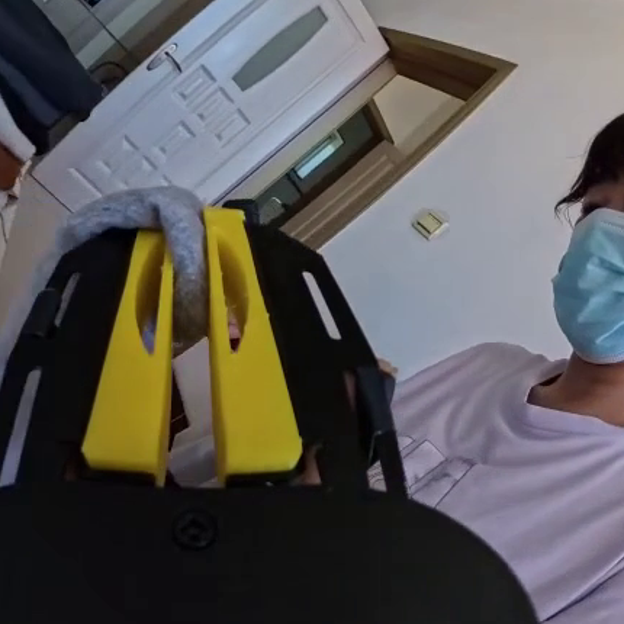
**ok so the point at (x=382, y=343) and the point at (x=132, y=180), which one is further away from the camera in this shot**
It would be the point at (x=132, y=180).

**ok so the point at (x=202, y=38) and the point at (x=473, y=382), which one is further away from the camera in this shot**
It would be the point at (x=202, y=38).

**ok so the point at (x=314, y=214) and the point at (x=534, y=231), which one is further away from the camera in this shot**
It would be the point at (x=314, y=214).

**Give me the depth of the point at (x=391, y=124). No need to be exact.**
I'd say 11 feet.

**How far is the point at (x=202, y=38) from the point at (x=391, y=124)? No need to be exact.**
Straight line: 7 feet.

